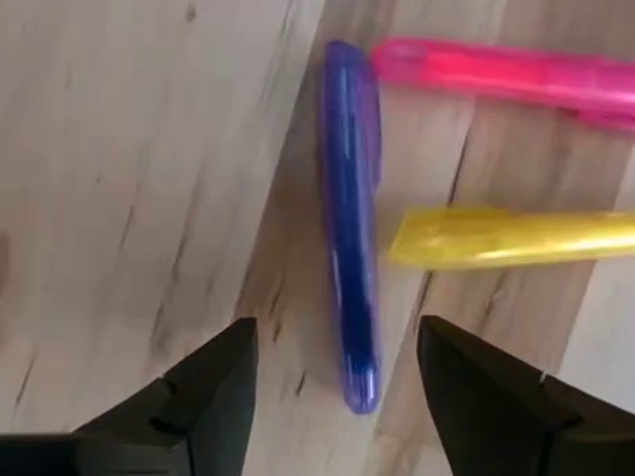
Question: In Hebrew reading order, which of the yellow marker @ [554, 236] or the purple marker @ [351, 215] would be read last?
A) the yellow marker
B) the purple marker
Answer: B) the purple marker

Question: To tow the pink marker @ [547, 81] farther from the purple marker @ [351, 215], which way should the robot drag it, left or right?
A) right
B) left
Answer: A) right

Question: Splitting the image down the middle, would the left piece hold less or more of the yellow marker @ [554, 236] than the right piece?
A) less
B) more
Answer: A) less

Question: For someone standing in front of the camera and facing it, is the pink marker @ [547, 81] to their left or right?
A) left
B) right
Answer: A) left

